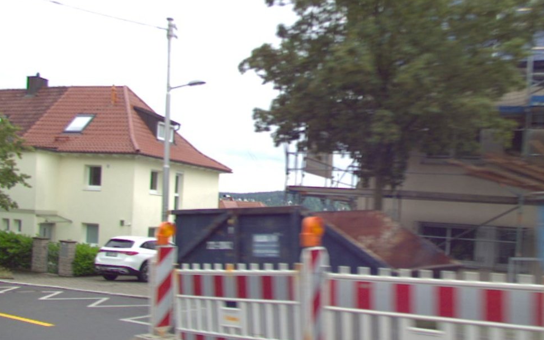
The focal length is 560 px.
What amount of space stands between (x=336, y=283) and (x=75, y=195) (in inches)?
981

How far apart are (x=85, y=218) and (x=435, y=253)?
22.9 meters

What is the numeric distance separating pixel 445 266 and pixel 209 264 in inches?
570

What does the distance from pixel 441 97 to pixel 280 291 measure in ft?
13.5

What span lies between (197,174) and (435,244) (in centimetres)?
2482

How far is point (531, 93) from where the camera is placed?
1166 cm

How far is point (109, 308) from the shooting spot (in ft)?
34.8

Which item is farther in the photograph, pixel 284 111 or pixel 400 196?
pixel 400 196

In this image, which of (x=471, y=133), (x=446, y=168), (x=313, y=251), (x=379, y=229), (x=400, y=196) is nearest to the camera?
(x=313, y=251)

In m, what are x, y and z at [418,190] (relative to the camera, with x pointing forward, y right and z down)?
(15.39, 4.13, 0.55)

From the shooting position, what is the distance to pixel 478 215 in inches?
581

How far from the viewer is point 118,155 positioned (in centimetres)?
2660

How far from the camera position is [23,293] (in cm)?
1365

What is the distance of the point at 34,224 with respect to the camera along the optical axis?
27.1 meters

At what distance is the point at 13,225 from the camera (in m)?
27.6

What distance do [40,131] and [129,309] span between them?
2250cm

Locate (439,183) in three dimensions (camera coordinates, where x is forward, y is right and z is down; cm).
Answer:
(1526, 469, 35)

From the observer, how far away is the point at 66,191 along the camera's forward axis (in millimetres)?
28047

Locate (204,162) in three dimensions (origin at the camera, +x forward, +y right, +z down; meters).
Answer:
(31.82, -3.72, -0.36)

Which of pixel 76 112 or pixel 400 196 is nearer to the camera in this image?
pixel 400 196

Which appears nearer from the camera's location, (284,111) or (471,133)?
(471,133)

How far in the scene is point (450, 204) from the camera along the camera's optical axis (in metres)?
15.1

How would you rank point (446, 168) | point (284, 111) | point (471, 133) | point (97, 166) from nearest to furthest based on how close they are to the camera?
point (471, 133)
point (284, 111)
point (446, 168)
point (97, 166)
